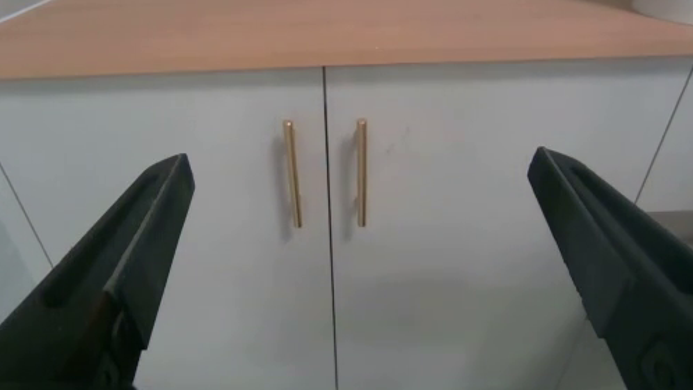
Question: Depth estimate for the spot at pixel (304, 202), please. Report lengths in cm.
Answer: 56.8

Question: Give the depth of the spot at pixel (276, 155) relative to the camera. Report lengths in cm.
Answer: 52.4

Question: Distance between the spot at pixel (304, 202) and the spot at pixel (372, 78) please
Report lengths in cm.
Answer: 18.0

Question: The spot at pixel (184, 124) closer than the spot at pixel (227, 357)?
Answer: yes

